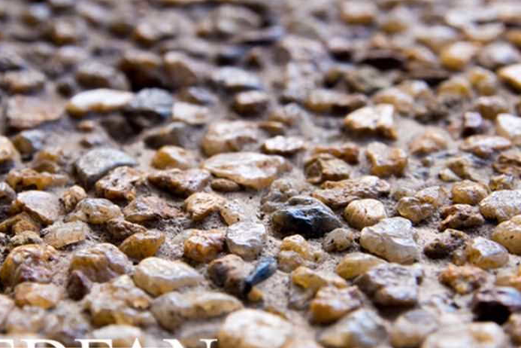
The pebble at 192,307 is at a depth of 0.163 m.
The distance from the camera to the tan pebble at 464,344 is 0.151 m.
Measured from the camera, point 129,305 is 0.164 m away.
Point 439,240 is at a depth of 0.175 m.
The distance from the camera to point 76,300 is 0.167 m.
